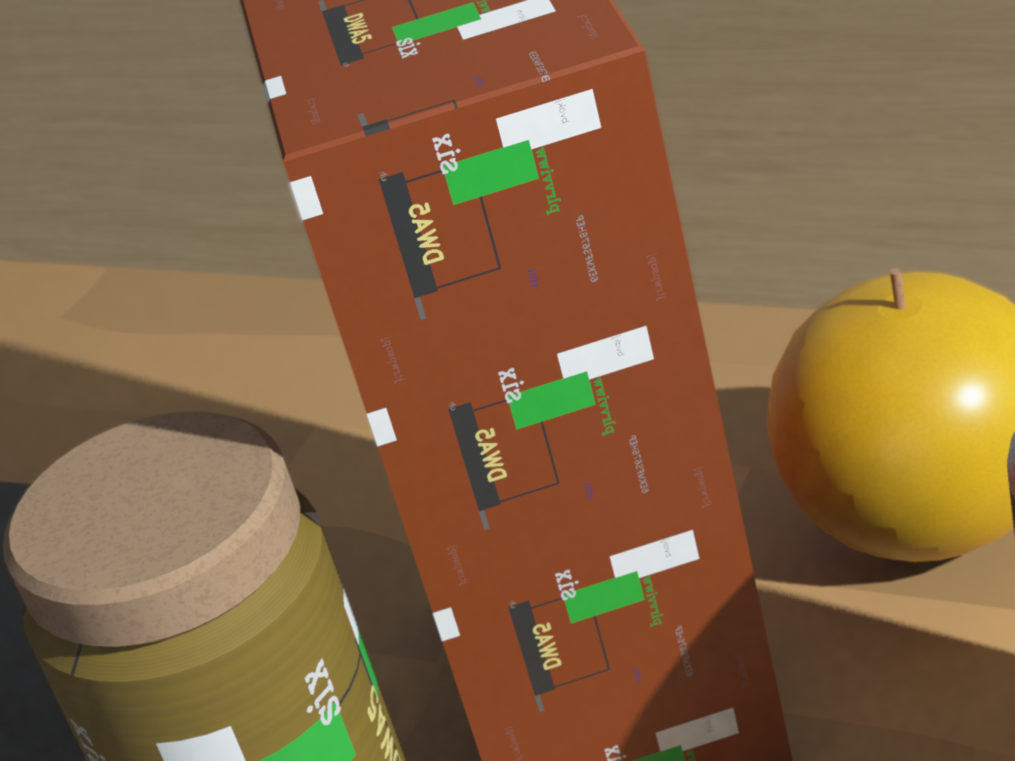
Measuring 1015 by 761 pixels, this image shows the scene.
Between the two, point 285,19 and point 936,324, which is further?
point 936,324

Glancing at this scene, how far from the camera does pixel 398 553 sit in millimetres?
570

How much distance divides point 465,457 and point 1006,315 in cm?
15.5

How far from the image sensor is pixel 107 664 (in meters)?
0.407

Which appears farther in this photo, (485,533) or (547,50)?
(485,533)

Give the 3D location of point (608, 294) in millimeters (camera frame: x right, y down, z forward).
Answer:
(19, -16, 397)

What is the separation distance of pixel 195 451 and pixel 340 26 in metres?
0.091

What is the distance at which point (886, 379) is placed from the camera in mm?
483

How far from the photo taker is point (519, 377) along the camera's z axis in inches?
15.87

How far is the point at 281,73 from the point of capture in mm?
395

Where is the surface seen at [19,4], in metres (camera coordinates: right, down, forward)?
(-0.780, -0.600, 3.345)

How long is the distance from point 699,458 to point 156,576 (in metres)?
0.111

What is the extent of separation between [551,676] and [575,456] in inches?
2.24

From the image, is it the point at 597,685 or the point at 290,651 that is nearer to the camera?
the point at 290,651

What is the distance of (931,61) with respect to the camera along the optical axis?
2.551 metres

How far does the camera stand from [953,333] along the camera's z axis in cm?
48.6

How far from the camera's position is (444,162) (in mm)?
375
